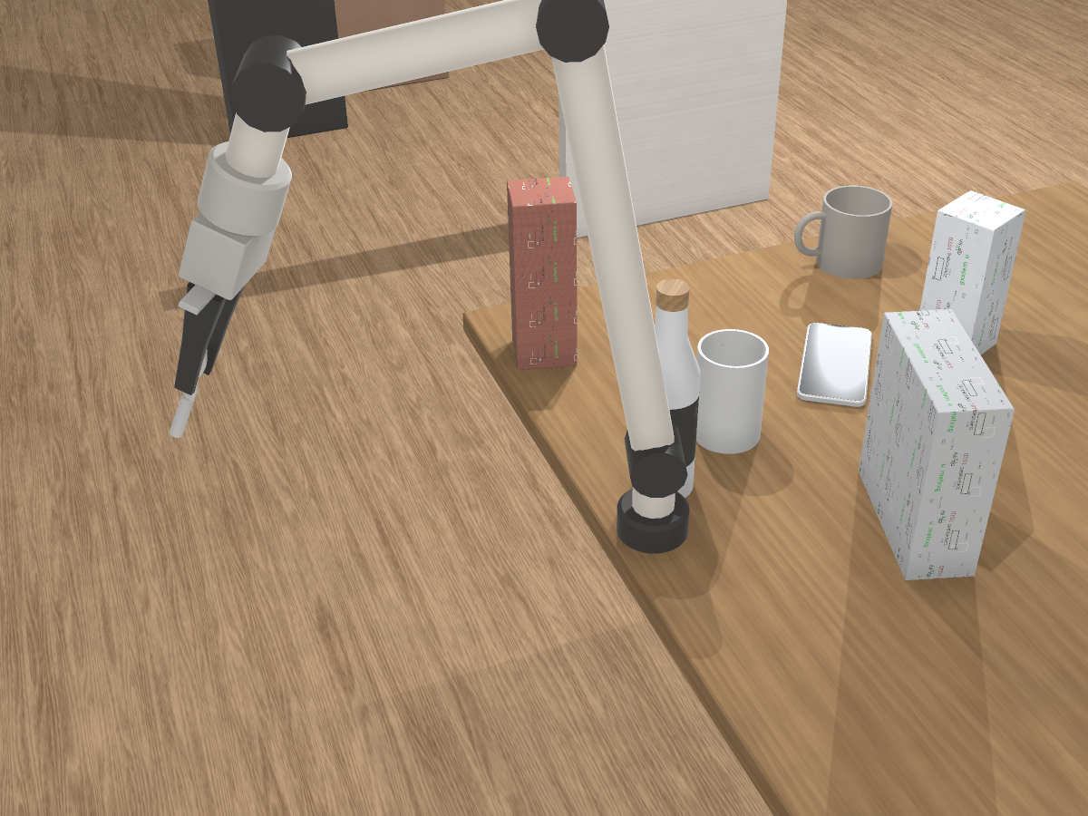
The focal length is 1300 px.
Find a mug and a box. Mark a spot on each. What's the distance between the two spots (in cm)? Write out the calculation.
Mug: pixel (731, 390), depth ≈ 131.3 cm
Box: pixel (543, 271), depth ≈ 141.9 cm
Offset in the image plane ≈ 23.0 cm
Depth offset = 141.9 - 131.3 = 10.6 cm
Total distance = √(offset in the image plane² + depth offset²) = √(23.0² + 10.6²) = 25.3 cm
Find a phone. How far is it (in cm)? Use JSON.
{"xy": [835, 364], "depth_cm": 147.6}
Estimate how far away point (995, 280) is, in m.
1.441
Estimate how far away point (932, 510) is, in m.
1.152
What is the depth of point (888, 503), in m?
1.239
